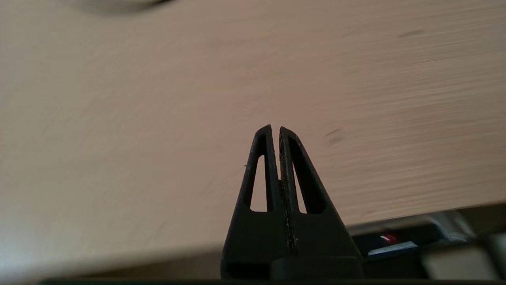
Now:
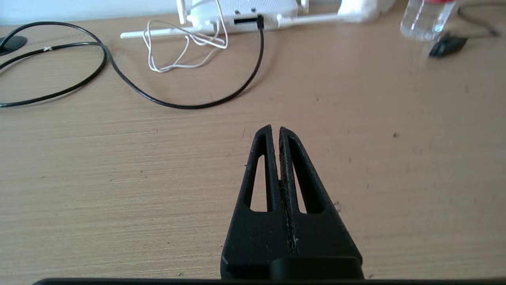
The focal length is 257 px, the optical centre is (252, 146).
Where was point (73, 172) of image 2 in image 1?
[16, 118]
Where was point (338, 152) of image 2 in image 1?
[341, 66]
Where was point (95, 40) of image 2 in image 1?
out of view
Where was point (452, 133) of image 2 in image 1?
[488, 29]
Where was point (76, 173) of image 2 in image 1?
[20, 120]
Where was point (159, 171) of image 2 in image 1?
[122, 109]
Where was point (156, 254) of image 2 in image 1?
[138, 207]
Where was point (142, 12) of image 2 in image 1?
out of view
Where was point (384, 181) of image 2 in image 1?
[394, 102]
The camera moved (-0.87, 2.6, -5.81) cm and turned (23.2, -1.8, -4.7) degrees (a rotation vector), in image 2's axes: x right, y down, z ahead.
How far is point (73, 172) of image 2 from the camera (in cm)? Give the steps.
Match in image 1: (16, 118)
Lens distortion: small
Corrected for the turn = (16, 118) rotated by (-23.2, 1.8, 4.7) degrees = (24, 204)
Disparity in x = 24 - 73 = -49 px
Pixels from centre = 24 - 252 = -228 px
Depth = (focal length * move right - pixels from centre * move ahead) / disparity = (257 * (-0.87) - (-228) * (-5.81)) / (-49) = (-223.59 - 1324.68) / (-49) = -1548.27 / (-49) = 31.6 cm
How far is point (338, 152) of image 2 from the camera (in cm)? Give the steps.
Match in image 1: (341, 66)
Lens distortion: small
Corrected for the turn = (341, 66) rotated by (-23.2, 1.8, 4.7) degrees = (349, 180)
Disparity in y = 180 - 152 = 28 px
Pixels from centre = 180 - 146 = 34 px
Depth = (focal length * move down - pixels from centre * move ahead) / disparity = (257 * 2.6 - 34 * (-5.81)) / 28 = (668.2 - (-197.54)) / 28 = 865.74 / 28 = 30.9 cm
